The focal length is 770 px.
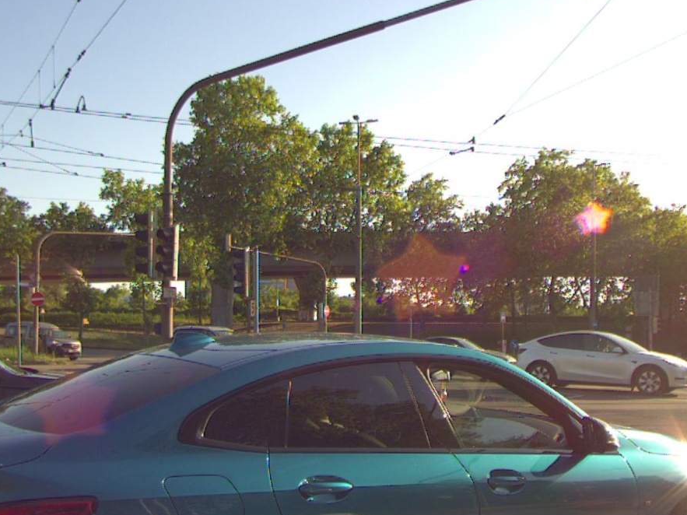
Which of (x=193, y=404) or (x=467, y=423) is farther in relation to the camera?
(x=467, y=423)

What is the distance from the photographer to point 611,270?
67602mm

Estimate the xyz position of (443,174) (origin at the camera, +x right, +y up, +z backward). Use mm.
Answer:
(9910, 7918, -79540)

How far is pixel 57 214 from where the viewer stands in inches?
2265

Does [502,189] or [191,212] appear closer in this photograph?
[191,212]

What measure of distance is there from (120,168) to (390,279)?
109 ft

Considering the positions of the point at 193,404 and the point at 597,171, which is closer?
the point at 193,404

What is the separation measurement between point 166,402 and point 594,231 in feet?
228

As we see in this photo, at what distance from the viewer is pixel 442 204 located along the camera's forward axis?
77883 mm

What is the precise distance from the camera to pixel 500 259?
74.2 metres

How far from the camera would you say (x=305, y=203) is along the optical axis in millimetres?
57176

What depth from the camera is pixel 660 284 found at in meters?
68.7

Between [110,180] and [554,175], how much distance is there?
123 feet

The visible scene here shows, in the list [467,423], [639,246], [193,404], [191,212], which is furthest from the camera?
[639,246]

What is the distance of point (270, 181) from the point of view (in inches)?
1806

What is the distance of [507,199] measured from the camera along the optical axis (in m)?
73.4

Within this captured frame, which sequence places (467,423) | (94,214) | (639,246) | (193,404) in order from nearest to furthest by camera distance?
1. (193,404)
2. (467,423)
3. (94,214)
4. (639,246)

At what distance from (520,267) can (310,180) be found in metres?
24.8

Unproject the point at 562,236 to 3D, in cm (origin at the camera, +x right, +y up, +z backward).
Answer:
(1910, 165, -6911)

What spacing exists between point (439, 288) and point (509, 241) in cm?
774

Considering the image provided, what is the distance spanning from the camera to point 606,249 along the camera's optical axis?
2647 inches

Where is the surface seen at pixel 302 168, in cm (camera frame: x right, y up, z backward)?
(-273, 541, -4961)

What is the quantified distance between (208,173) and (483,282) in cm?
3499
